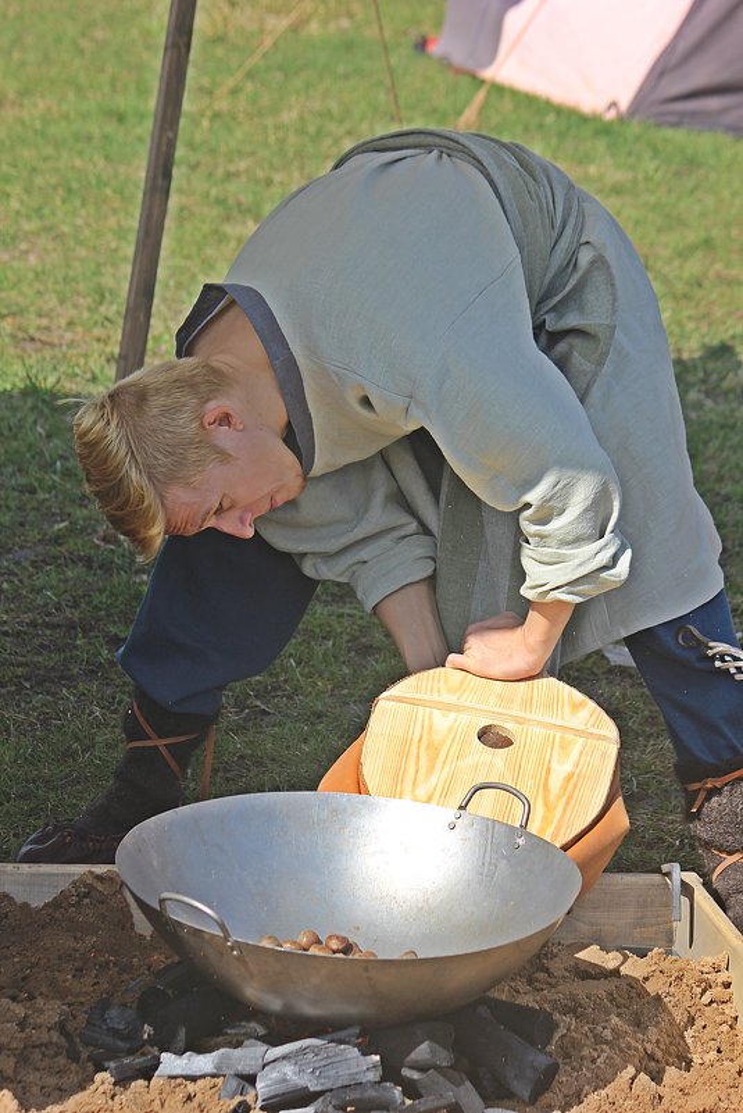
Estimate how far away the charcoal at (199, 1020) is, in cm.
331.8
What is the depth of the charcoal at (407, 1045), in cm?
323.7
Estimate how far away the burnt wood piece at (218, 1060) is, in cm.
323.2
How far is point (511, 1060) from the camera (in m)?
3.29
